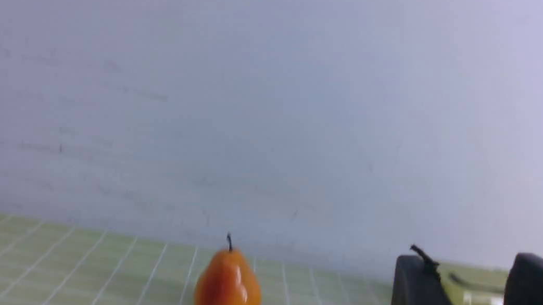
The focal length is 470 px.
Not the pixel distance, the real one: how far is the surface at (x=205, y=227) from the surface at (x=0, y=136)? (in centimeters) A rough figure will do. about 35 centimeters
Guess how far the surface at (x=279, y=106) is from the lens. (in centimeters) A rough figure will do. about 75 centimeters
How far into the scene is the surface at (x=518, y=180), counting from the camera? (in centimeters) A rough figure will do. about 79 centimeters
